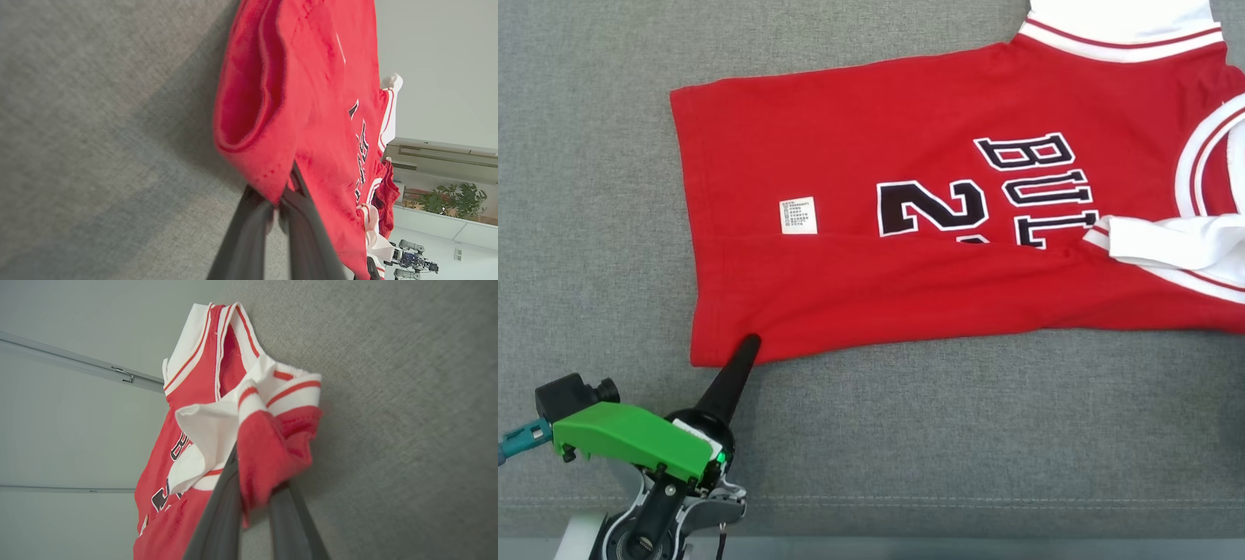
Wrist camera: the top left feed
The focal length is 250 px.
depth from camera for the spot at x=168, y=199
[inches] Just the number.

3.8

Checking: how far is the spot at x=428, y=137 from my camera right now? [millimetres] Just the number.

818

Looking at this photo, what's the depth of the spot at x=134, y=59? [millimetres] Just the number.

74

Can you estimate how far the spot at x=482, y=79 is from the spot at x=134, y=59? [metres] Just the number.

0.868

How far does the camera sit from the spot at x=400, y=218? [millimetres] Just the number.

2830

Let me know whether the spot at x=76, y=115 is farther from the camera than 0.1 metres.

no

